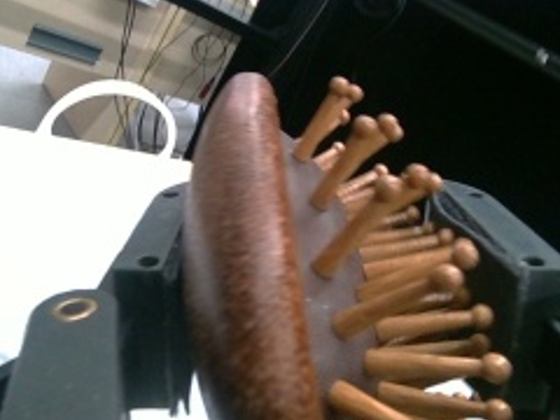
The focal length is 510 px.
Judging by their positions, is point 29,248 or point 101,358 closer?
point 101,358

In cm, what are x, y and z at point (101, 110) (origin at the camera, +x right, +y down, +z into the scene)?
(-62.7, -34.8, 174.6)

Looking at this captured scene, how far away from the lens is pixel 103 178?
0.479 metres

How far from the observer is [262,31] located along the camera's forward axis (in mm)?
1432

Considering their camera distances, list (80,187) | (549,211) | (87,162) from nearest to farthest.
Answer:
1. (80,187)
2. (87,162)
3. (549,211)

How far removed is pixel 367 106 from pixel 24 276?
132.0 cm

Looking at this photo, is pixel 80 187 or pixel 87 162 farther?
pixel 87 162

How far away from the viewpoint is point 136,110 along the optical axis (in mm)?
1688

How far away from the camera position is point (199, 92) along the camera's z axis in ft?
5.930

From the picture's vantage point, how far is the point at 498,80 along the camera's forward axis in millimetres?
1252

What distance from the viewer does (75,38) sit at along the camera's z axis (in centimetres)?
144.4

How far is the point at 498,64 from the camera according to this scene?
1.251 m

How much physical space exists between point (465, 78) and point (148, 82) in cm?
99.4

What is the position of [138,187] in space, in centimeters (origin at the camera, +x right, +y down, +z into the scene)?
(-14.1, -2.2, 50.2)

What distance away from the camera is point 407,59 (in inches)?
56.59

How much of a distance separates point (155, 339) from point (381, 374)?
3.5 cm

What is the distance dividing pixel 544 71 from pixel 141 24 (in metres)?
1.113

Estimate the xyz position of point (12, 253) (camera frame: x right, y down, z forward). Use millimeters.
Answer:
(-178, 29, 333)

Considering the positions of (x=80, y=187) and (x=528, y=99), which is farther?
(x=528, y=99)

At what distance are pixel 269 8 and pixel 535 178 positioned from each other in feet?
2.726

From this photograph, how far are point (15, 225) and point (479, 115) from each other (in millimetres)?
1189

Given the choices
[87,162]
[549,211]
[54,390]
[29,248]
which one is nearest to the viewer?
[54,390]

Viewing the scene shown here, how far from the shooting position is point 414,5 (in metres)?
1.424
